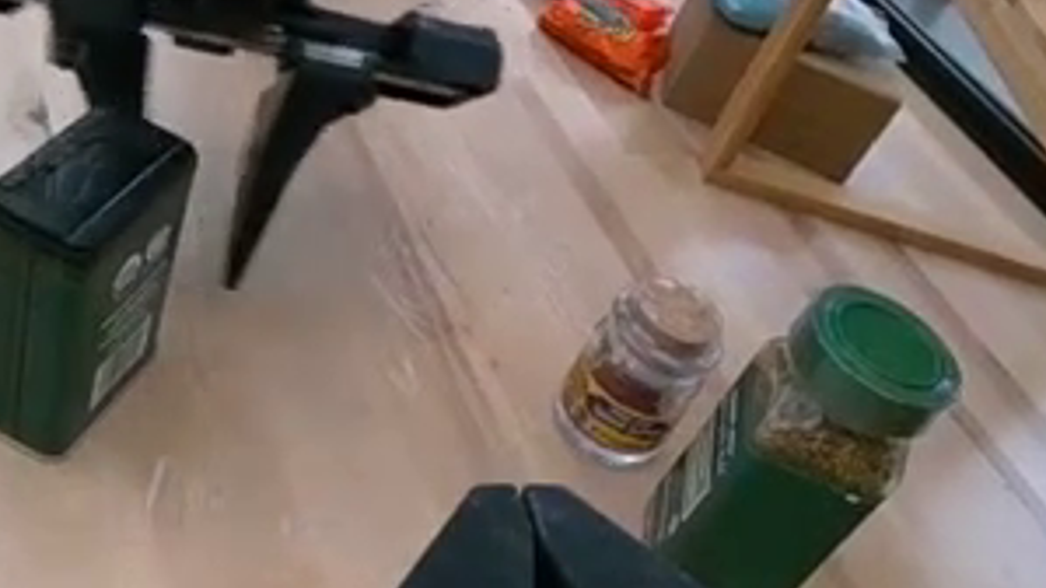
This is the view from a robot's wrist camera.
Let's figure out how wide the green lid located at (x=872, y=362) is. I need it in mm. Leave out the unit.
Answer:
42
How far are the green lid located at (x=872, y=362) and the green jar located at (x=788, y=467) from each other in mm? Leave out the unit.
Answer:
36
